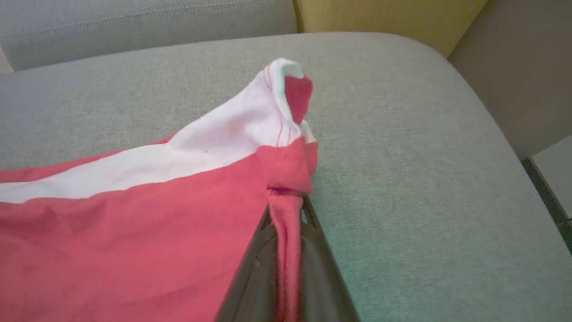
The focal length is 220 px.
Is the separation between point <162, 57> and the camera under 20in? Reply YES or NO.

YES

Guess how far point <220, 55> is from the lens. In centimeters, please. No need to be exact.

25cm

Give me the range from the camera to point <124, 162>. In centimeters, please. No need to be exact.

15cm

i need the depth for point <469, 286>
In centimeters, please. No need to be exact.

14cm

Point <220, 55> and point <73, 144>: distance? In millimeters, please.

168mm

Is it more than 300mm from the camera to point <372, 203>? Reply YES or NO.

NO

